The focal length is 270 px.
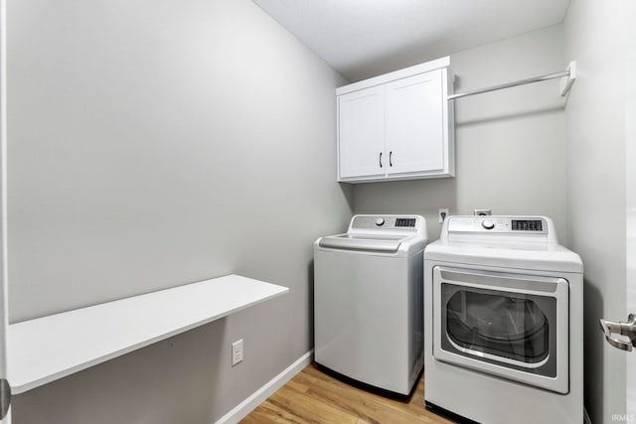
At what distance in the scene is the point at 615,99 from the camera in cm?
104

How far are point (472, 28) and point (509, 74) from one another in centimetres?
45

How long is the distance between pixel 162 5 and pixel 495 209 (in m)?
2.36

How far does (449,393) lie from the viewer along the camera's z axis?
4.95 ft

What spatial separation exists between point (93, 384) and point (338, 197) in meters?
1.92

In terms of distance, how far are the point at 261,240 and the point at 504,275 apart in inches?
51.9

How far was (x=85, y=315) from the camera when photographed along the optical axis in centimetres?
92

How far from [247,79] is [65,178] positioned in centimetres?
104

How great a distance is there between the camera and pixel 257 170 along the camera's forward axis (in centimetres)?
166

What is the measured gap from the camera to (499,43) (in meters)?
2.05

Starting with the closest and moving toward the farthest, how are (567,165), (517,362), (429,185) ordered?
(517,362) → (567,165) → (429,185)

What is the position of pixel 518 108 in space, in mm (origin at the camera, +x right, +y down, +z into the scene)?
(1455, -751, 1998)

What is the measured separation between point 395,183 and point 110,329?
220 cm

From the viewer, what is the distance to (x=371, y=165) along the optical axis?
2227mm

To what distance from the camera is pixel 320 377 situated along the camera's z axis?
1.91 metres

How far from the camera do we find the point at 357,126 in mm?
2291

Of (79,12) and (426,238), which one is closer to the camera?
(79,12)

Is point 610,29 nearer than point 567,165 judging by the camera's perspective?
Yes

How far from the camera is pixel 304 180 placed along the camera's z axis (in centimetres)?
204

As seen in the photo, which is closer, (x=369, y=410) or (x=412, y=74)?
(x=369, y=410)

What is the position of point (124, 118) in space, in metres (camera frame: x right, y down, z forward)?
(-0.76, -0.37, 1.08)

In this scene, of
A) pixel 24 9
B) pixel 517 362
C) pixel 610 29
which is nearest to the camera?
pixel 24 9

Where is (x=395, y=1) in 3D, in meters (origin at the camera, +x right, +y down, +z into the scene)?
(0.46, -1.25, 1.63)
